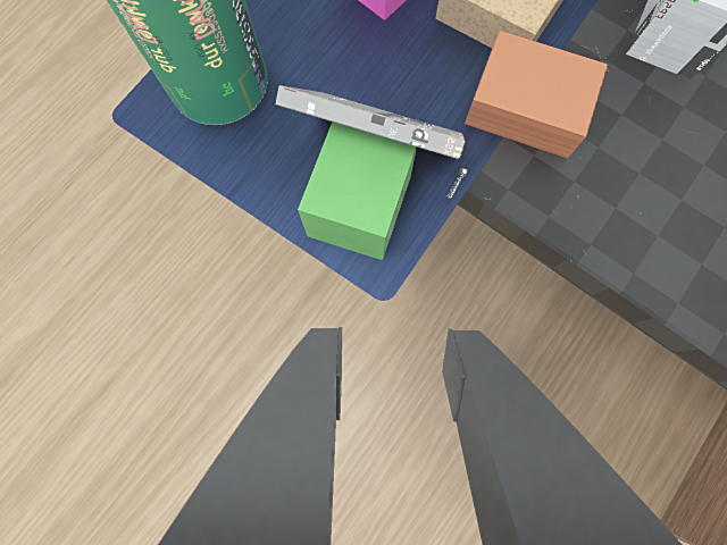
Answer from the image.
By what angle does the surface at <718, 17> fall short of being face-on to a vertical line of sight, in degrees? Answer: 90
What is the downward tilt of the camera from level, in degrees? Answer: 76
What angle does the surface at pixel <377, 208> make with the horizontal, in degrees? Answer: 0
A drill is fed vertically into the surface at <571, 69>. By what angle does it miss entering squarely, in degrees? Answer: 0
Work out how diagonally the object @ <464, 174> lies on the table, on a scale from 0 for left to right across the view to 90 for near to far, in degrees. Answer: 61
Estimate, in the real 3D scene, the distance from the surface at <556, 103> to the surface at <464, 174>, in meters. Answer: 0.07
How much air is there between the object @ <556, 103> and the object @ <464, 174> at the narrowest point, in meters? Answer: 0.03
